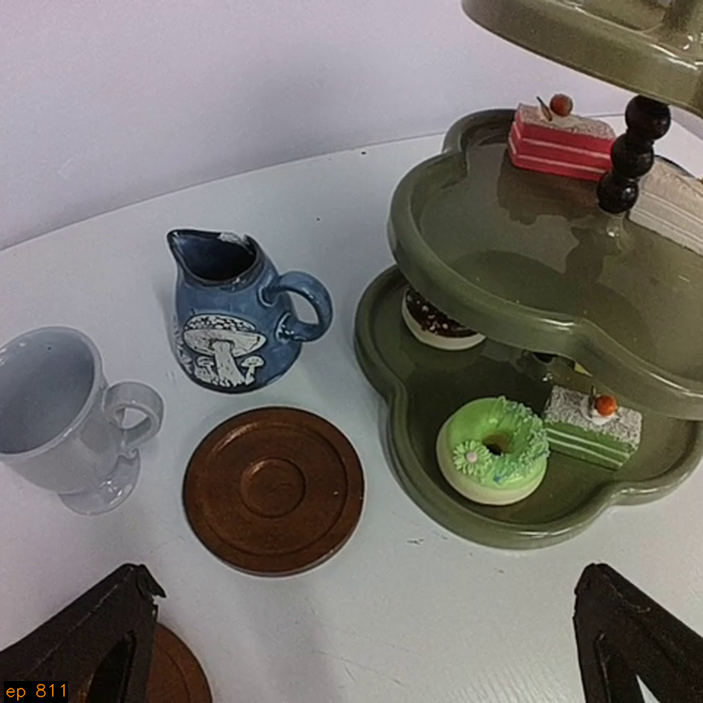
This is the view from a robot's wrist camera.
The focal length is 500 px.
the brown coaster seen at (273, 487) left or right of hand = left
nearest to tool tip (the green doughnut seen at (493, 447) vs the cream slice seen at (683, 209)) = green doughnut
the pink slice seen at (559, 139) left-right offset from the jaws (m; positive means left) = -0.12
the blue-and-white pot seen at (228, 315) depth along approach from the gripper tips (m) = 0.21
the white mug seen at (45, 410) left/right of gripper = left
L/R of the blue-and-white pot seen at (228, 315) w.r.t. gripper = left
